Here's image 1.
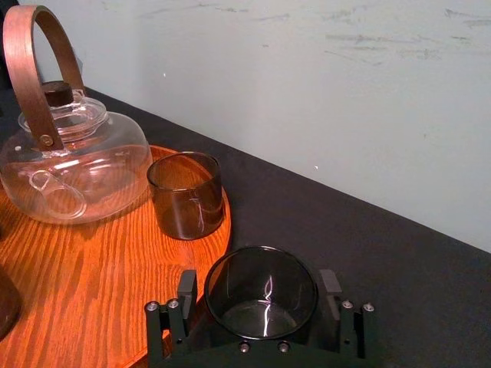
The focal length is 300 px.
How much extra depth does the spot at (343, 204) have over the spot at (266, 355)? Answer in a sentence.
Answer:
The depth offset of the spot at (343, 204) relative to the spot at (266, 355) is 202 mm.
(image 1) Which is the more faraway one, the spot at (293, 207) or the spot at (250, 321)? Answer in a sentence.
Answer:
For the spot at (293, 207) versus the spot at (250, 321), the deeper object is the spot at (293, 207).
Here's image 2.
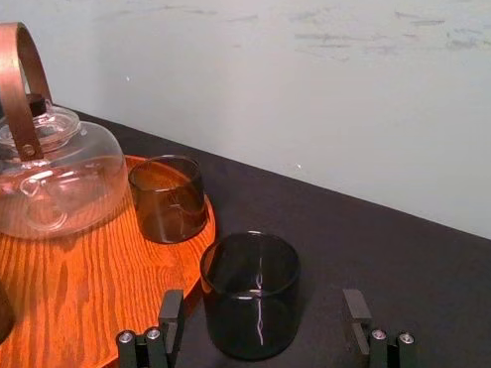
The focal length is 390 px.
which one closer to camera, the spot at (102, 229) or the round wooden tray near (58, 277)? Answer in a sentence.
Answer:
Between the spot at (102, 229) and the round wooden tray near (58, 277), the one more in the foreground is the round wooden tray near (58, 277).
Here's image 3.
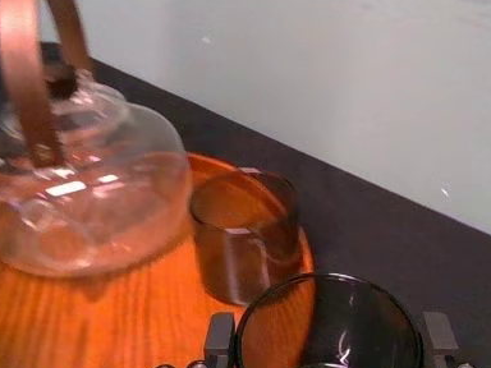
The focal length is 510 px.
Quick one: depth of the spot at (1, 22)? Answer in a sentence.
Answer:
In camera coordinates, the spot at (1, 22) has a depth of 265 mm.
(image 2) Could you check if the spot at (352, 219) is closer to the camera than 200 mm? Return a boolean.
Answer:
false
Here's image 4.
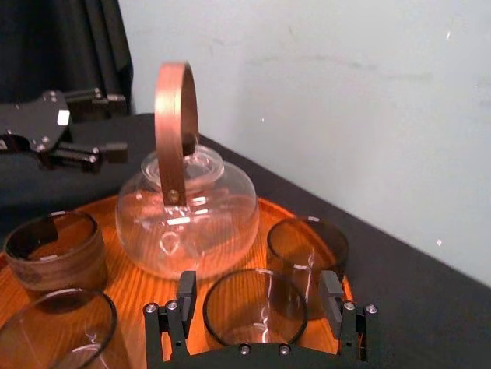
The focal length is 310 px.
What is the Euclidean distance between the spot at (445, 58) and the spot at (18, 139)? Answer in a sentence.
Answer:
The distance of the spot at (445, 58) from the spot at (18, 139) is about 384 mm.
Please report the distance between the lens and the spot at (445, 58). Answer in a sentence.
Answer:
The distance from the camera to the spot at (445, 58) is 269 mm.
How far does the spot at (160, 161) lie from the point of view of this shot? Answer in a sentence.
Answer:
From the viewpoint of this photo, the spot at (160, 161) is 223 mm away.
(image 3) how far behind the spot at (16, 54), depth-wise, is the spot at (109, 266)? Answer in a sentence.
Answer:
Relative to the spot at (16, 54), the spot at (109, 266) is further back by 62 mm.
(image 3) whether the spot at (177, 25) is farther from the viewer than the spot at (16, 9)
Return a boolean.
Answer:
true
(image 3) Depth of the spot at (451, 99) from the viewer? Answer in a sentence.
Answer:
The estimated depth of the spot at (451, 99) from the camera is 340 mm.
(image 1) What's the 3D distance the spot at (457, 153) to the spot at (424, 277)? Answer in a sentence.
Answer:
Measured point to point, the spot at (457, 153) and the spot at (424, 277) are 113 mm apart.
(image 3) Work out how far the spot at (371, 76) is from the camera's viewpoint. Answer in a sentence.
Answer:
The spot at (371, 76) appears at a camera distance of 386 mm.
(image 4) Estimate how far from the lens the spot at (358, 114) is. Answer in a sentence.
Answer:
The distance between the camera and the spot at (358, 114) comes out to 351 mm.
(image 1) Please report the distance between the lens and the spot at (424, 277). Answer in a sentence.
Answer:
From the lens, the spot at (424, 277) is about 246 mm away.
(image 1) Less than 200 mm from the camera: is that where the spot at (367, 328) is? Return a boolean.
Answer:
true
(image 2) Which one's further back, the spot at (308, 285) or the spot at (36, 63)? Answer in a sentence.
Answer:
Between the spot at (308, 285) and the spot at (36, 63), the object deeper in the scene is the spot at (36, 63).
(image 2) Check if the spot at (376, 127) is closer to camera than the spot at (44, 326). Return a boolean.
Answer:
false
